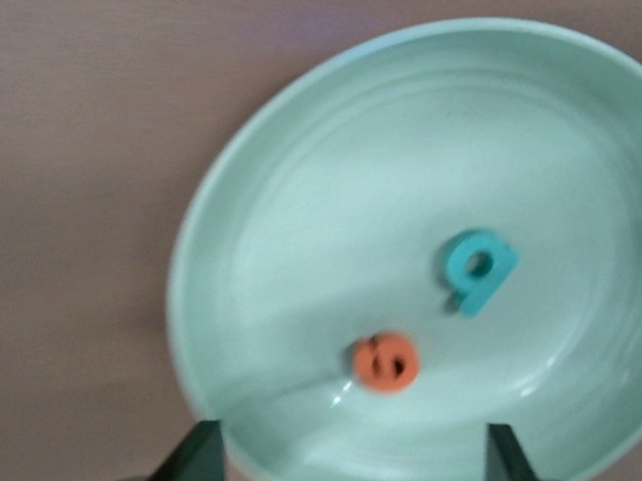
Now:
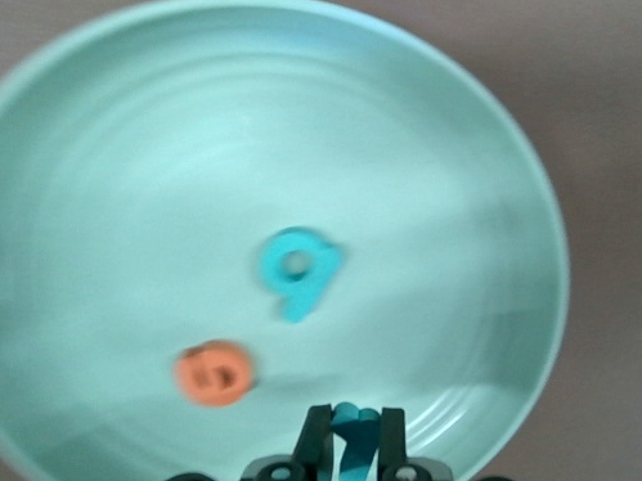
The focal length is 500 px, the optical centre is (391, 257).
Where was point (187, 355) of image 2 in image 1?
[364, 344]
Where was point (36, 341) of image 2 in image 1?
[236, 330]
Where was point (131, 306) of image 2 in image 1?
[319, 299]
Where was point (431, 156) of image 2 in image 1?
[616, 164]
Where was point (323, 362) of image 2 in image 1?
[483, 353]
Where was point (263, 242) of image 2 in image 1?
[447, 241]
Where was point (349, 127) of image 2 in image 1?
[544, 136]
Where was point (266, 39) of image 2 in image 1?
[493, 53]
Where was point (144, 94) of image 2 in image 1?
[368, 101]
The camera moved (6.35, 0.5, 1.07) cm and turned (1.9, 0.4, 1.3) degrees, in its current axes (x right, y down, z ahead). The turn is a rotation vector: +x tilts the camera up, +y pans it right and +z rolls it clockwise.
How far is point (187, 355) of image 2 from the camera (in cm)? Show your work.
Same point in image 1: (364, 344)
Lens distortion: small
With the camera's turn undone = (364, 344) rotated by (-1.9, -0.4, -1.3) degrees = (362, 362)
Disparity in x = 362 - 187 = 175 px
Pixels from centre = 362 - 391 = -29 px
Depth = (focal length * move right - pixels from centre * move ahead) / disparity = (500 * 6.35 - (-29) * 1.07) / 175 = (3175 - (-31.03)) / 175 = 3206.03 / 175 = 18.3 cm
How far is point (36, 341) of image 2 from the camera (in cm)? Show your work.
Same point in image 1: (236, 330)
Lens distortion: small
With the camera's turn undone = (236, 330) rotated by (-1.9, -0.4, -1.3) degrees = (233, 351)
Disparity in x = 233 - 36 = 197 px
Pixels from centre = 233 - 391 = -158 px
Depth = (focal length * move right - pixels from centre * move ahead) / disparity = (500 * 6.35 - (-158) * 1.07) / 197 = (3175 - (-169.06)) / 197 = 3344.06 / 197 = 17.0 cm
